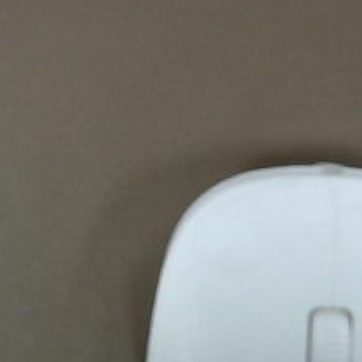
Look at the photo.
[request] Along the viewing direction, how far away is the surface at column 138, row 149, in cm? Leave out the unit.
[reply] 13.5
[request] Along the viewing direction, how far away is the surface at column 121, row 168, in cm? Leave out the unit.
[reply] 13.6
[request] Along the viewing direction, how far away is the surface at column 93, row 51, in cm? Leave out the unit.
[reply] 13.1
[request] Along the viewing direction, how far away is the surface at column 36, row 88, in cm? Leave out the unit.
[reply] 13.3
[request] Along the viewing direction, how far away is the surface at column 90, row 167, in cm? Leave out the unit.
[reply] 13.6
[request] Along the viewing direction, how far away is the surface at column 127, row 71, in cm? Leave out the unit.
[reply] 13.2
